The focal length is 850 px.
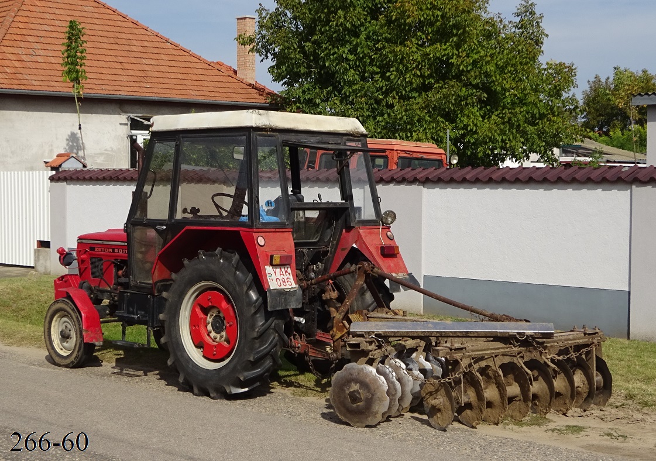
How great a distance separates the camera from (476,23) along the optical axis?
62.2 ft

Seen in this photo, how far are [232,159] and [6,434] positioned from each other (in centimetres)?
267

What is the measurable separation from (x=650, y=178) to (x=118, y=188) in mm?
9752

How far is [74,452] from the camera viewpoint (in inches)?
215

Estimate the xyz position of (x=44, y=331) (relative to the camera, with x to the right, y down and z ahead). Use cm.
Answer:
(-280, 100, 840)

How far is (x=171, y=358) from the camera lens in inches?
280

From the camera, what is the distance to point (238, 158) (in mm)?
6863

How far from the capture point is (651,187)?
32.0 ft

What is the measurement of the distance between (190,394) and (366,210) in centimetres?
224

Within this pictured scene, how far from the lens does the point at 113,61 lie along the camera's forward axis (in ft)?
74.5

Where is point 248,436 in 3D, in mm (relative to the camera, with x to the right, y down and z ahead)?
(-535, 1396, 5762)

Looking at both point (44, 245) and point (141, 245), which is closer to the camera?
point (141, 245)

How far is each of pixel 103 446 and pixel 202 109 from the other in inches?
729

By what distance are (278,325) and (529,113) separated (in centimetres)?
1422

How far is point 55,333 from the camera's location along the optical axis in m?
8.34

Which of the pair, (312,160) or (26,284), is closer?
(312,160)

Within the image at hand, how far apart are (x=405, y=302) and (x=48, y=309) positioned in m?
5.43

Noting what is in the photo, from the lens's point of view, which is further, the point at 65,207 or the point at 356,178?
the point at 65,207

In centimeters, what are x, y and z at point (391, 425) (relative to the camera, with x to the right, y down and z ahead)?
(45, 139, 605)

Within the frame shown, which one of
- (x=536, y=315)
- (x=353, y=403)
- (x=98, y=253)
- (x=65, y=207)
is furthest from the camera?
(x=65, y=207)

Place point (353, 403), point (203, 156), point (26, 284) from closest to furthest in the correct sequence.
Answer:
point (353, 403) → point (203, 156) → point (26, 284)

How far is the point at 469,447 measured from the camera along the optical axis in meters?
5.48

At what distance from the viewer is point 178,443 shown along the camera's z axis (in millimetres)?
5617
